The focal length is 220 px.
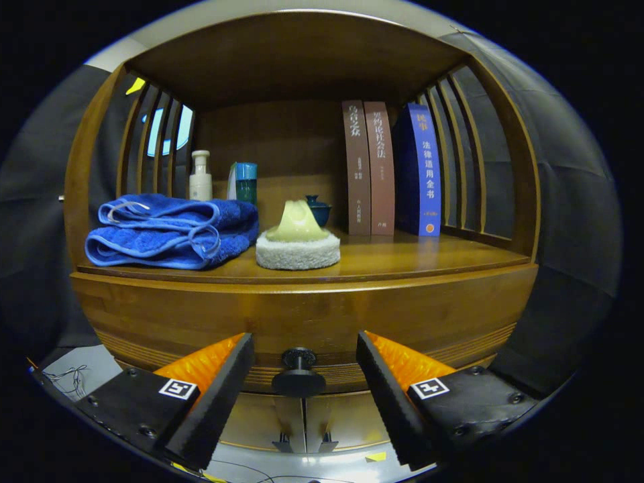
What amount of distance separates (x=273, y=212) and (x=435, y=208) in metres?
0.334

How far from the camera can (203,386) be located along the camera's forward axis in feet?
0.220

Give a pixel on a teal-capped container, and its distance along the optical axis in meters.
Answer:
(244, 181), 0.344 meters

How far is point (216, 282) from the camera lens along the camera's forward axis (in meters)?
0.147

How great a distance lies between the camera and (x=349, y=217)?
33.9 centimetres

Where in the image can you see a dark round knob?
(298, 372)

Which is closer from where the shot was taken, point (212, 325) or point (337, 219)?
point (212, 325)

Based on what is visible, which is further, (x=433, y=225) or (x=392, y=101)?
(x=392, y=101)

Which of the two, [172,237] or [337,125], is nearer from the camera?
[172,237]

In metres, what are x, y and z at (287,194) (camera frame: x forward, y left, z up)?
(0.475, 0.076, 0.121)

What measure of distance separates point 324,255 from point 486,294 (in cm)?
15.7

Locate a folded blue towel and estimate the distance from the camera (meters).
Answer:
(171,232), 0.160 meters

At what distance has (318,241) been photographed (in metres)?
0.173

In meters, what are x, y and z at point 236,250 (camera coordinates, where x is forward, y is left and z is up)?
(0.207, 0.085, -0.010)

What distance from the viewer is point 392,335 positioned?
5.98 inches

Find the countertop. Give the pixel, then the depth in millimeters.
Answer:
(424, 257), 198 millimeters

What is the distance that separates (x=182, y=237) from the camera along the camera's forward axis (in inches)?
6.34

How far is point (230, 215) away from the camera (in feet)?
0.681

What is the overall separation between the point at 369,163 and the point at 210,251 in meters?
0.278

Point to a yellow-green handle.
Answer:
(296, 222)

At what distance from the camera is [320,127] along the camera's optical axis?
45.1 centimetres

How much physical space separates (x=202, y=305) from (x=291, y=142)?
0.446 metres

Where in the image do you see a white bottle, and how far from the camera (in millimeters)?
(200, 176), 338 millimeters
